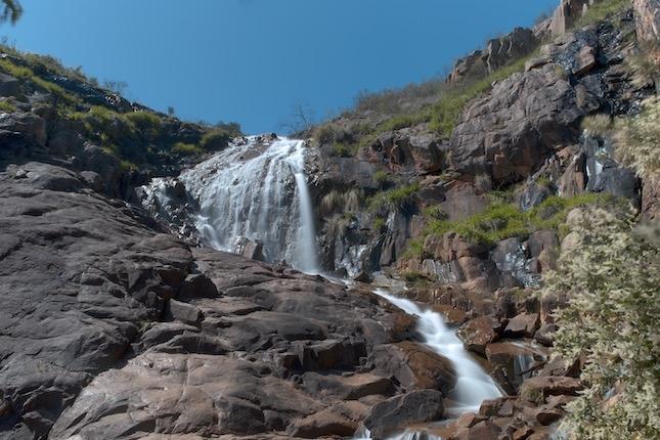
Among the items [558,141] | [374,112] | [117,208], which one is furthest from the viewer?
[374,112]

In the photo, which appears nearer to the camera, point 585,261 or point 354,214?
point 585,261

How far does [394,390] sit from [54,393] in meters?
6.65

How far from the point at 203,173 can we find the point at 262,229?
5.97 metres

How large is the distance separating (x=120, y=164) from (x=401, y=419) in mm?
20887

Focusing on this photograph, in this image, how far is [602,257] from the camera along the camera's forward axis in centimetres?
713

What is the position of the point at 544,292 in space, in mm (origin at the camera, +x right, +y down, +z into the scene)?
(2532, 850, 7766)

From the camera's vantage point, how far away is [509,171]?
26766 mm

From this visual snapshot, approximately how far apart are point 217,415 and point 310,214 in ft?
59.3

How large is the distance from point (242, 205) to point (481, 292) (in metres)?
12.7

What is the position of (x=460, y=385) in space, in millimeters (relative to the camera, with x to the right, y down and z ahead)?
(2894, 3652, 14562)

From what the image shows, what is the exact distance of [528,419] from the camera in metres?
11.7

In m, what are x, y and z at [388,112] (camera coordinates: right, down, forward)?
(3.44, -6.36, 38.81)

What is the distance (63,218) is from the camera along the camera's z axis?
56.7ft

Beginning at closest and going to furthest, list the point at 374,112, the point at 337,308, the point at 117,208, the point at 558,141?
the point at 337,308 < the point at 117,208 < the point at 558,141 < the point at 374,112

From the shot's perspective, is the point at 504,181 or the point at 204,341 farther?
the point at 504,181

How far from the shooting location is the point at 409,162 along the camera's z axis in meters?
29.7

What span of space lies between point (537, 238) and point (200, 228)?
1428 cm

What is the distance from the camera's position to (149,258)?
1641cm

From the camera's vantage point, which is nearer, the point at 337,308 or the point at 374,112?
the point at 337,308

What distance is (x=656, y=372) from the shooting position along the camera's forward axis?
21.1ft

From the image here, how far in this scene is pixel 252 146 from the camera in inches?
1435

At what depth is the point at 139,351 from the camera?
13.2 metres
